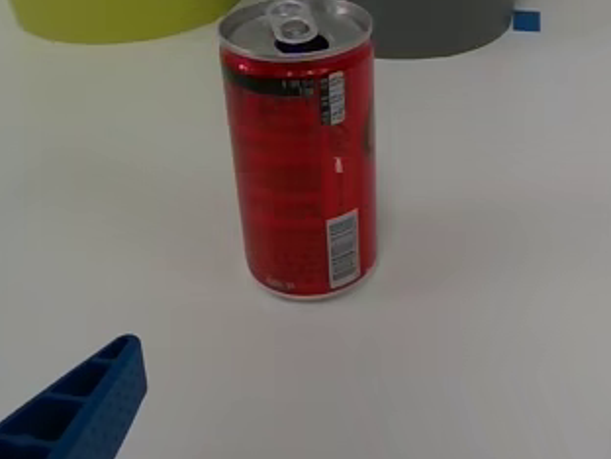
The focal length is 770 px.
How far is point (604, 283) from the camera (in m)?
0.304
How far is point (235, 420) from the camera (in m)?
0.243
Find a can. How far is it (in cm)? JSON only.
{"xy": [298, 93], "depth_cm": 24.5}
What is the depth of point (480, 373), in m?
0.263
